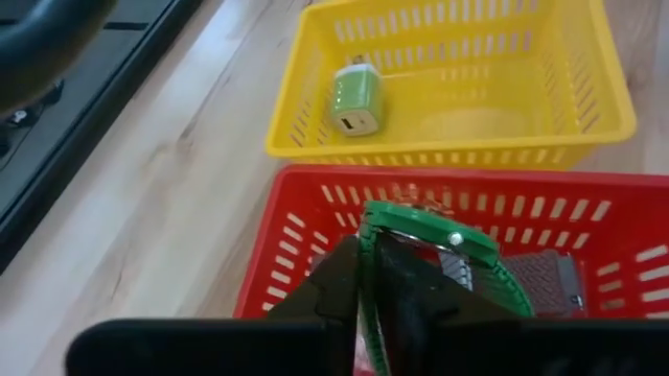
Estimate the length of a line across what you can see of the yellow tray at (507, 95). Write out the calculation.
Real size ≈ 15.3 cm
Opposite edges: (282, 85), (624, 85)
Size in pixels = 624 - 282 = 342 px
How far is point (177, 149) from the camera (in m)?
0.28
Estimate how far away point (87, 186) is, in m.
0.29
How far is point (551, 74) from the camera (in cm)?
18.5
